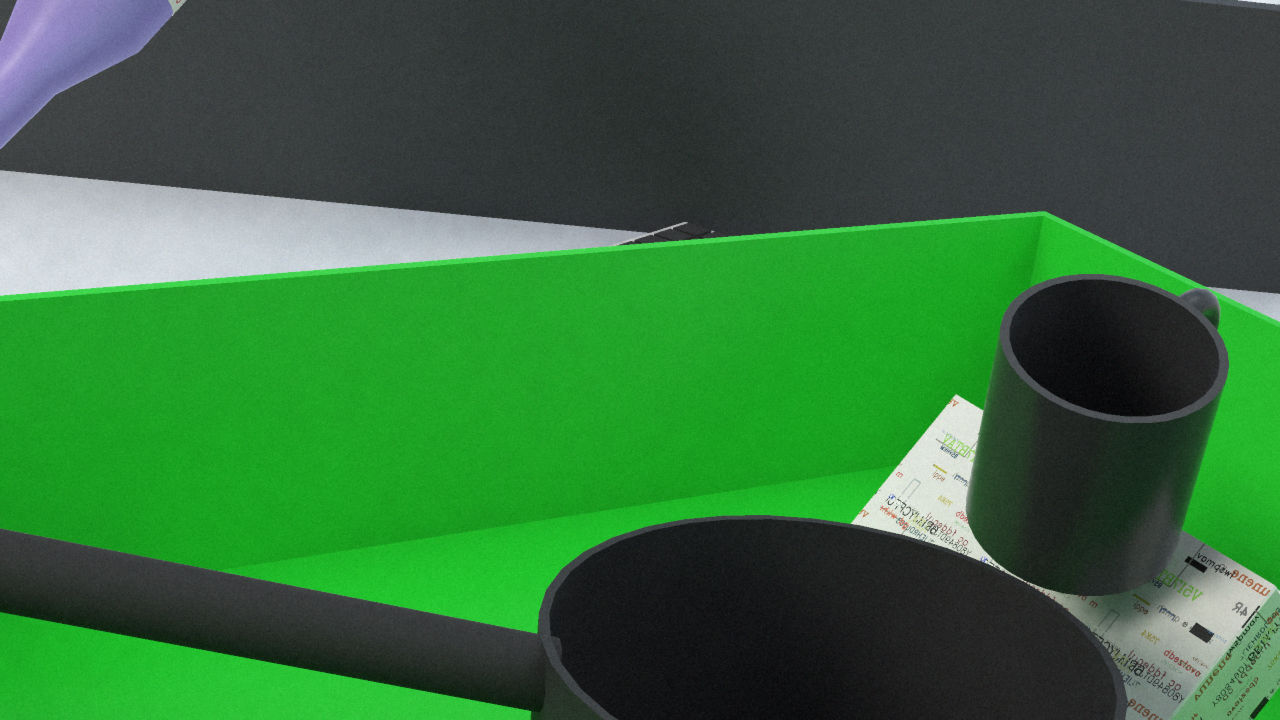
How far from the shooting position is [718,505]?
93.2 cm

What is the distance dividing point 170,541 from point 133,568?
237mm

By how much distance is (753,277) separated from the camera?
909mm

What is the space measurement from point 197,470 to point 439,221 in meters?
0.478

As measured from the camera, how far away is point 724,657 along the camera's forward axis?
713 millimetres

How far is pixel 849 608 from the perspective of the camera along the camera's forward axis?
2.326 feet

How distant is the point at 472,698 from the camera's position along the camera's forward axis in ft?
1.979

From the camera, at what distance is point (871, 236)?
93.5 centimetres

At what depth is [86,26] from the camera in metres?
0.941

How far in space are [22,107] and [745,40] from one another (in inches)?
17.95

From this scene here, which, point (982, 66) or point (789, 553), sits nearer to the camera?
point (789, 553)

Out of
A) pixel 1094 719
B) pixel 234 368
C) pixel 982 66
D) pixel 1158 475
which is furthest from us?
pixel 982 66

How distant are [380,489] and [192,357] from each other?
0.103 metres

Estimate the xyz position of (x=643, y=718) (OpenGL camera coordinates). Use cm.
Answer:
(0.1, -11.7, -70.7)

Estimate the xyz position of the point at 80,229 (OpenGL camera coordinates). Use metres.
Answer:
(-0.305, 0.071, -1.179)

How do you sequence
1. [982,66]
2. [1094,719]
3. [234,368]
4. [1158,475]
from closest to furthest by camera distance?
1. [1094,719]
2. [1158,475]
3. [234,368]
4. [982,66]

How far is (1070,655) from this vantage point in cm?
65.6

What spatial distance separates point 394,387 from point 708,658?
0.192 metres

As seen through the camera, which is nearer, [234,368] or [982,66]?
[234,368]

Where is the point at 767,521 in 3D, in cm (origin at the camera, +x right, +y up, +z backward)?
(4.1, -5.2, -69.9)

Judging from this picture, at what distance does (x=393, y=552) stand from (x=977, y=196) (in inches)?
21.81

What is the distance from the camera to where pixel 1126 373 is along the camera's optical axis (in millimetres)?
739

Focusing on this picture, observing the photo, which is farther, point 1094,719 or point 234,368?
point 234,368
